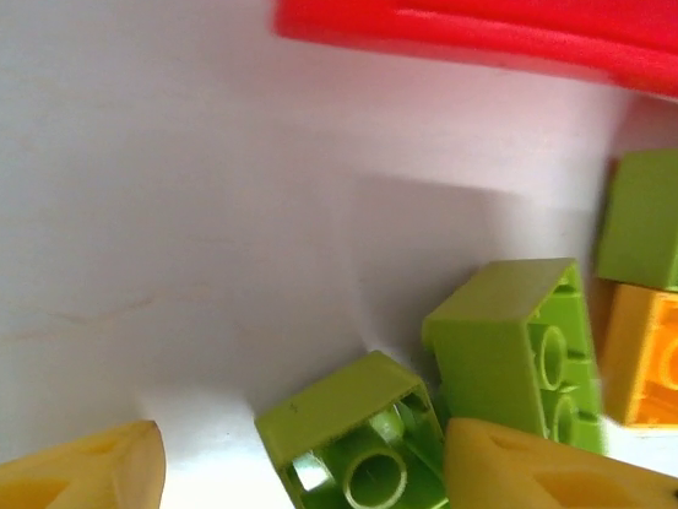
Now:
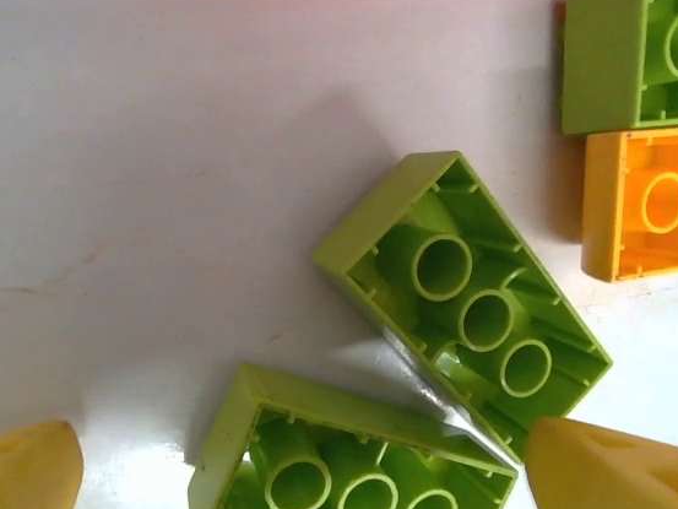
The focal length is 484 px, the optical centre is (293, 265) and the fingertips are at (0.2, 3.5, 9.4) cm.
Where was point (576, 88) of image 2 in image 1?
[617, 240]
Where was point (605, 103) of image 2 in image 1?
[642, 261]
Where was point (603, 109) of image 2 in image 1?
[640, 266]
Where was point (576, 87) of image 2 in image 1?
[617, 239]
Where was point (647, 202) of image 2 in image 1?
[671, 360]
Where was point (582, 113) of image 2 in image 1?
[619, 263]
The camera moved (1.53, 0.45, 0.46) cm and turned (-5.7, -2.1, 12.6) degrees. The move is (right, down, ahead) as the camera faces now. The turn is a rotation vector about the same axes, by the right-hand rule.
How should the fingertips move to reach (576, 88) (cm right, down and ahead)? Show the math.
Same point in image 1: (617, 240)
Lens distortion: small
Corrected for the turn = (617, 240) rotated by (5.7, 2.1, -12.6) degrees = (630, 115)
Disparity in x = 630 - 576 = 54 px
Pixels from centre = 630 - 293 = 337 px
Depth = (focal length * move right - pixels from centre * move ahead) / disparity = (484 * 1.53 - 337 * 0.46) / 54 = (740.52 - 155.02) / 54 = 585.5 / 54 = 10.8 cm
Right of the camera = (x - centre x) * depth / focal length = (576 - 293) * 10.8 / 484 = 6.3 cm
Down from the camera = (y - centre y) * depth / focal length = (88 - 265) * 10.8 / 484 = -3.9 cm
From the fingertips = (right, down, depth) - fingertips = (6.3, -3.9, 10.8) - (0.2, 3.5, 9.4) = (6.1, -7.4, 1.4) cm
Between the fingers? no
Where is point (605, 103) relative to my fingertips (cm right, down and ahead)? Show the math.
Same point in image 1: (642, 261)
Lens distortion: small
Corrected for the turn = (642, 261) rotated by (5.7, 2.1, -12.6) degrees = (660, 131)
Disparity in x = 660 - 605 = 55 px
Pixels from centre = 660 - 293 = 367 px
Depth = (focal length * move right - pixels from centre * move ahead) / disparity = (484 * 1.53 - 367 * 0.46) / 55 = (740.52 - 168.82) / 55 = 571.7 / 55 = 10.4 cm
Right of the camera = (x - centre x) * depth / focal length = (605 - 293) * 10.4 / 484 = 6.7 cm
Down from the camera = (y - centre y) * depth / focal length = (103 - 265) * 10.4 / 484 = -3.5 cm
From the fingertips = (right, down, depth) - fingertips = (6.7, -3.5, 10.4) - (0.2, 3.5, 9.4) = (6.5, -7.0, 1.0) cm
Between the fingers? no
